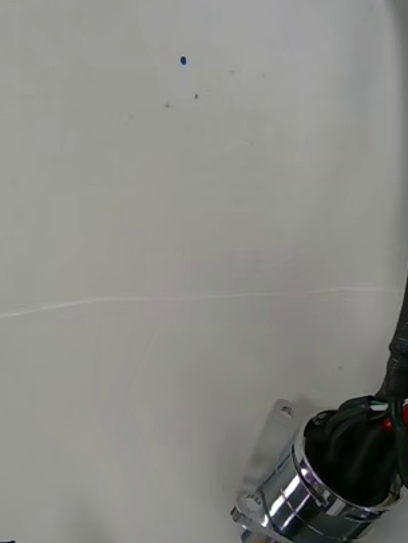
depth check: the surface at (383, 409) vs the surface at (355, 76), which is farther The surface at (355, 76)
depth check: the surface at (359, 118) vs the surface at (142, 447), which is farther The surface at (142, 447)
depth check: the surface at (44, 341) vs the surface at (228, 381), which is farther The surface at (44, 341)
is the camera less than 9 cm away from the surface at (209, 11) No
